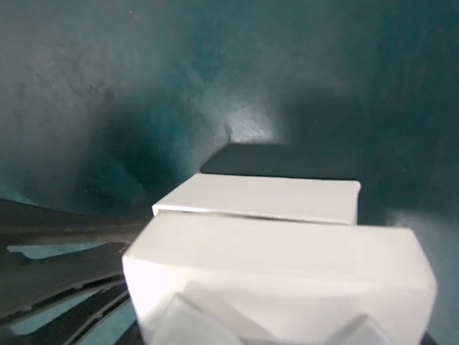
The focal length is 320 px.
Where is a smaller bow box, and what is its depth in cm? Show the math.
Position in the image: (282, 301)
Edges: (131, 300), (432, 309)
Apparent size = sqrt((432 - 131)^2 + (309 - 300)^2) = 301 px
Physical size ≈ 6.5 cm
Distance = focal length * physical size / apparent size = 320 * 6.5 / 301 = 6.9 cm
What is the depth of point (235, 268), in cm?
6.7
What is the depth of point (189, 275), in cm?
6.8
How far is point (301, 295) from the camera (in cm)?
6.6
